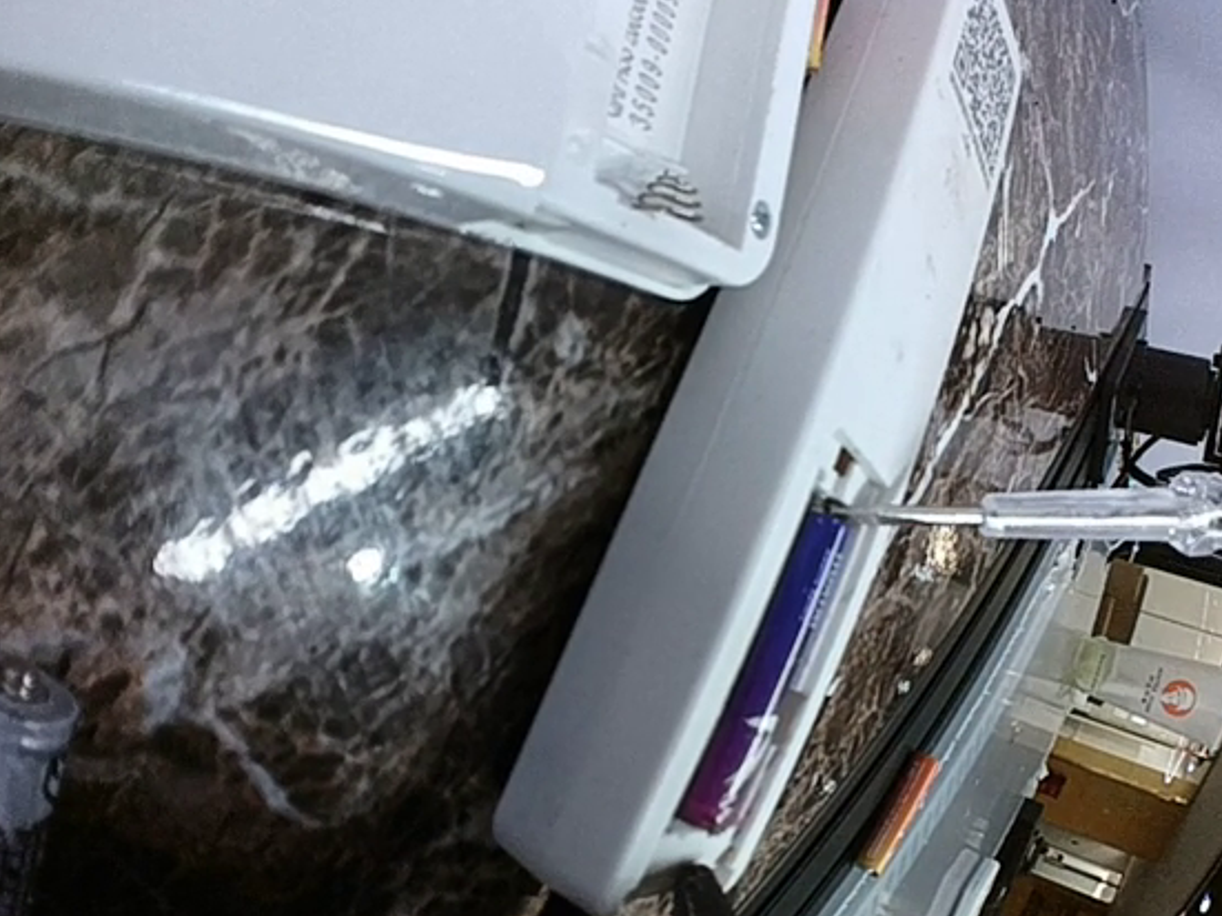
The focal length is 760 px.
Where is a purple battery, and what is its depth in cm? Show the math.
Position in the image: (741, 737)
Opposite edges: (703, 829), (837, 517)
Apparent size = sqrt((837 - 703)^2 + (829 - 517)^2) = 340 px
Physical size: about 4.2 cm
Distance = focal length * physical size / apparent size = 760 * 4.2 / 340 = 9.4 cm
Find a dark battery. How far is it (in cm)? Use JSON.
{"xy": [12, 715], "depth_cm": 3.7}
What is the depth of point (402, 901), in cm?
7.9
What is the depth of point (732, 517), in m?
0.079
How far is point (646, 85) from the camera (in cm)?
7.0
